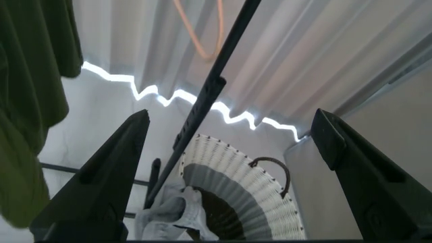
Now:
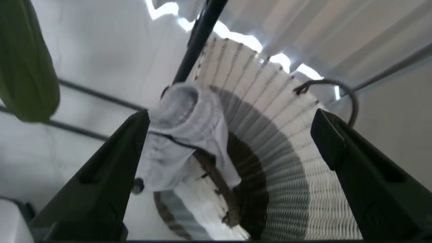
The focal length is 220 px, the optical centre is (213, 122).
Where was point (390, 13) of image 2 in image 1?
[318, 79]
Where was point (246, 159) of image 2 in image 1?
[225, 212]
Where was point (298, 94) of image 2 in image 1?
[251, 166]
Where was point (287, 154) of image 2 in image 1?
[253, 206]
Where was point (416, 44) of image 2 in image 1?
[343, 97]
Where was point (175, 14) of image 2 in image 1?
[156, 93]
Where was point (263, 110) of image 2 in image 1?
[231, 177]
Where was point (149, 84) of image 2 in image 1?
[140, 157]
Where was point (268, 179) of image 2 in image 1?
[244, 227]
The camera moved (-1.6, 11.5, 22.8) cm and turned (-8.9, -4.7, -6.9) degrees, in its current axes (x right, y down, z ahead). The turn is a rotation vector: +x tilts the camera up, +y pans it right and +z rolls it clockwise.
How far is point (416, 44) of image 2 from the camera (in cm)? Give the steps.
Same point in image 1: (343, 97)
Lens distortion: too large to triangulate
Depth by eye ≈ 100.6 cm
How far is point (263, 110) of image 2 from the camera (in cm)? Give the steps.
Same point in image 1: (231, 177)
Lens distortion: small
Corrected for the turn = (231, 177) rotated by (8.9, 4.7, 6.9) degrees = (244, 145)
Parallax in y = 145 − 110 = 35 px
Pixels from centre = 145 − 122 = 23 px
Depth = (focal length × move down − pixels from centre × move ahead) / parallax = (220 × 11.5 − 23 × 22.8) / 35 = (2530 − 524.4) / 35 = 2005.6 / 35 = 57.3 cm
